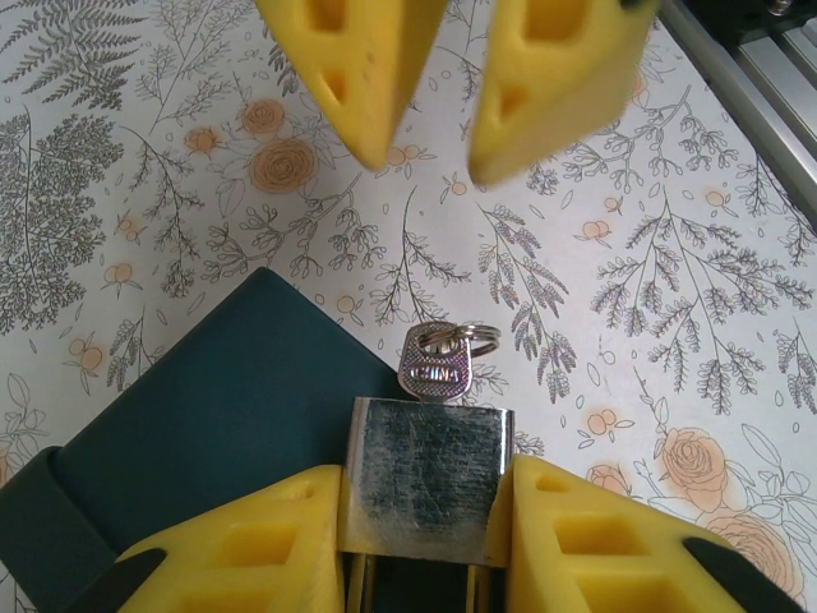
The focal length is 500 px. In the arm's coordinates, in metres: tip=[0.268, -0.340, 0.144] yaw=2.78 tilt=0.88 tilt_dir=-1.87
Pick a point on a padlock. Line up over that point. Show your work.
Padlock: pixel (428, 466)
Spot straight below the gripper: (422, 489)
Error right in the image ≈ 0.002 m
Error up in the image ≈ 0.003 m
Image right, in the arm's axes = (cos(yaw), sin(yaw)) = (cos(2.78), sin(2.78)) = (-0.935, 0.354)
Image up, in the arm's axes = (-sin(yaw), cos(yaw)) = (-0.354, -0.935)
Move = error right * image right + error up * image up = 0.002 * (-0.935, 0.354) + 0.003 * (-0.354, -0.935) = (-0.003, -0.002) m
Goal = tip + move = (0.268, -0.340) + (-0.003, -0.002) = (0.265, -0.342) m
Length of the move = sqrt((-0.003)^2 + (-0.002)^2) = 0.004 m
Lined up before the move (within 0.02 m)? 0.004 < 0.02, so yes
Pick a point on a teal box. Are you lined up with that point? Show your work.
Teal box: pixel (217, 422)
Spot straight below the gripper: (422, 489)
Error right in the image ≈ -0.043 m
Error up in the image ≈ 0.014 m
Image right, in the arm's axes = (cos(yaw), sin(yaw)) = (cos(2.78), sin(2.78)) = (-0.935, 0.354)
Image up, in the arm's axes = (-sin(yaw), cos(yaw)) = (-0.354, -0.935)
Move = error right * image right + error up * image up = -0.043 * (-0.935, 0.354) + 0.014 * (-0.354, -0.935) = (0.035, -0.028) m
Goal = tip + move = (0.268, -0.340) + (0.035, -0.028) = (0.303, -0.368) m
Length of the move = sqrt(0.035^2 + (-0.028)^2) = 0.045 m
Lined up (within 0.02 m)? 0.045 >= 0.02, so no
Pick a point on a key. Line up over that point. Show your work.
Key: pixel (435, 368)
Spot straight below the gripper: (422, 489)
Error right in the image ≈ 0.004 m
Error up in the image ≈ 0.021 m
Image right, in the arm's axes = (cos(yaw), sin(yaw)) = (cos(2.78), sin(2.78)) = (-0.935, 0.354)
Image up, in the arm's axes = (-sin(yaw), cos(yaw)) = (-0.354, -0.935)
Move = error right * image right + error up * image up = 0.004 * (-0.935, 0.354) + 0.021 * (-0.354, -0.935) = (-0.011, -0.018) m
Goal = tip + move = (0.268, -0.340) + (-0.011, -0.018) = (0.257, -0.358) m
Length of the move = sqrt((-0.011)^2 + (-0.018)^2) = 0.021 m
Lined up before the move (within 0.02 m)? 0.021 >= 0.02, so no
